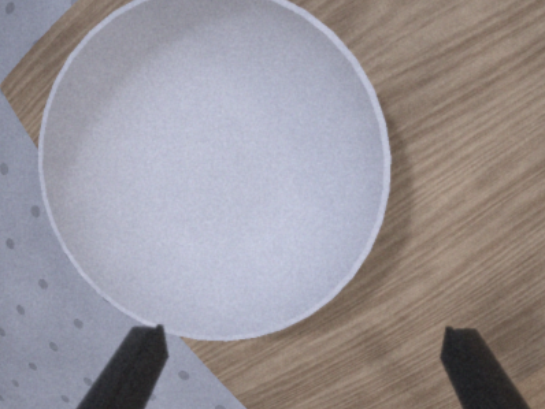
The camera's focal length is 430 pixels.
the spot at pixel <367, 225> further from lens than the spot at pixel <25, 157>
[a] No
[b] Yes
[a] No
Report the depth value at the bowl at <214, 162>.
[a] 24 centimeters
[b] 43 centimeters
[c] 79 centimeters
[a] 24 centimeters
Work out how far the bowl at <214, 162> is from the spot at pixel <421, 174>.
[a] 79 centimeters
[b] 42 centimeters
[c] 22 centimeters
[d] 12 centimeters
[d] 12 centimeters
between the spot at pixel <173, 274> and the spot at pixel <102, 333> which is further from camera
[a] the spot at pixel <102, 333>
[b] the spot at pixel <173, 274>
[a] the spot at pixel <102, 333>
From this vantage point, how far off is the spot at pixel <421, 174>?
[a] 11 centimeters
[b] 23 centimeters
[b] 23 centimeters
Distance of the spot at pixel <348, 328> from the lens?
[a] 6 centimeters
[b] 53 centimeters
[c] 13 centimeters
[d] 26 centimeters
[d] 26 centimeters
In three-dimensional space, how far apart are the spot at pixel <348, 328> and the spot at pixel <292, 116>?
[a] 7 centimeters
[b] 50 centimeters
[c] 26 centimeters
[d] 14 centimeters
[d] 14 centimeters
How distant is the spot at pixel <173, 274> from the spot at pixel <367, 225>?
[a] 35 centimeters
[b] 12 centimeters
[c] 20 centimeters
[d] 60 centimeters
[b] 12 centimeters
